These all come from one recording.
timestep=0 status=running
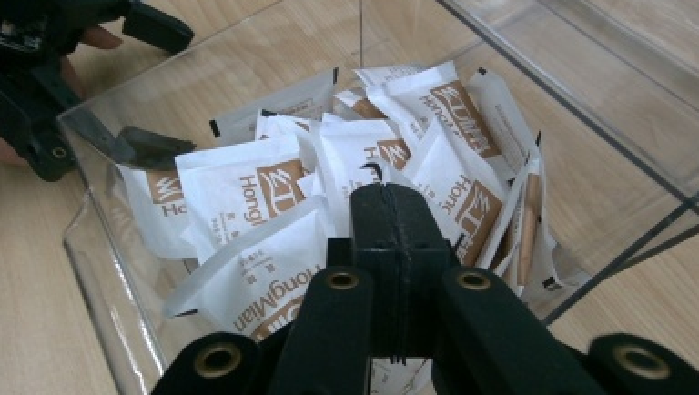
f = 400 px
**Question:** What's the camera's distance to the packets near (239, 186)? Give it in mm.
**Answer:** It's roughly 157 millimeters from the lens.

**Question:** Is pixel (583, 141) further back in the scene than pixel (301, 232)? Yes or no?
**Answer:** Yes.

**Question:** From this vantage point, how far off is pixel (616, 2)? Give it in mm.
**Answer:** I'd say 275 millimeters.

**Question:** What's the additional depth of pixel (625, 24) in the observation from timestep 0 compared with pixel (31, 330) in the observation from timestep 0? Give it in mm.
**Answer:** Approximately 68 millimeters.

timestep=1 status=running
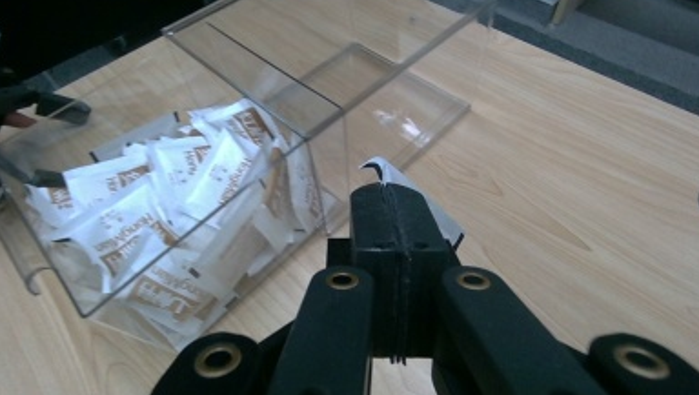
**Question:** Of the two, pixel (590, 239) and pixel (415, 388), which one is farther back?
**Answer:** Farther: pixel (590, 239)

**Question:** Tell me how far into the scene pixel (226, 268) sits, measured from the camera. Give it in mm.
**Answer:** It's about 240 millimeters away.

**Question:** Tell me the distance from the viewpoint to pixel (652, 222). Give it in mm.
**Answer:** About 291 millimeters.

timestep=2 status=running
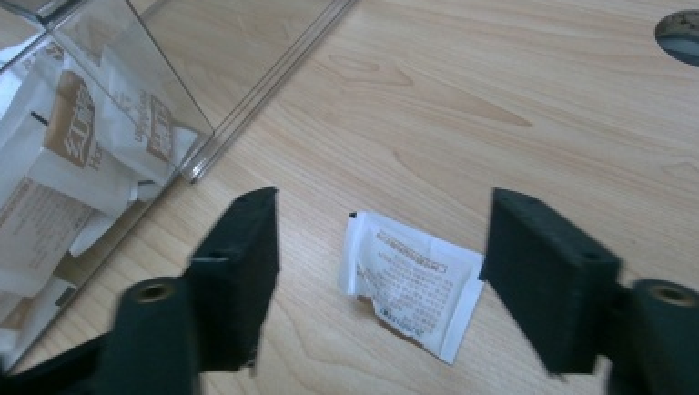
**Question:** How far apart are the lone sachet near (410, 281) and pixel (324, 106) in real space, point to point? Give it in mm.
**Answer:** Roughly 118 millimeters.

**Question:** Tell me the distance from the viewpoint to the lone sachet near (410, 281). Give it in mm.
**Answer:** Estimated at 182 millimeters.

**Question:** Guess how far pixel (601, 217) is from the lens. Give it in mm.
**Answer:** Roughly 184 millimeters from the viewpoint.

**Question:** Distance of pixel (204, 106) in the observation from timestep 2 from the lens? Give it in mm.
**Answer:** Somewhere near 252 millimeters.

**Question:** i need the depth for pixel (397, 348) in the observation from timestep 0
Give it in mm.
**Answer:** Looks like 83 millimeters.

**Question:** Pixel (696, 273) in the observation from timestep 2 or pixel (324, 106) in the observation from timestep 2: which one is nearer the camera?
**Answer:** Going with pixel (696, 273) in the observation from timestep 2.

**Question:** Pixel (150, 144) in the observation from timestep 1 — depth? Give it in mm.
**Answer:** 269 millimeters.

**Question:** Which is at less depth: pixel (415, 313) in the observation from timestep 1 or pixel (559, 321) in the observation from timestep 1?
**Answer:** Going with pixel (415, 313) in the observation from timestep 1.

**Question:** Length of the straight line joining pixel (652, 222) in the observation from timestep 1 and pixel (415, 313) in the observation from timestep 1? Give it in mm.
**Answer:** About 296 millimeters apart.

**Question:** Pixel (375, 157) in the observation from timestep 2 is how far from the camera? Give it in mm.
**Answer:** Roughly 217 millimeters.

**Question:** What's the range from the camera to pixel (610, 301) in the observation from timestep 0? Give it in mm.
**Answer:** Maybe 195 millimeters.

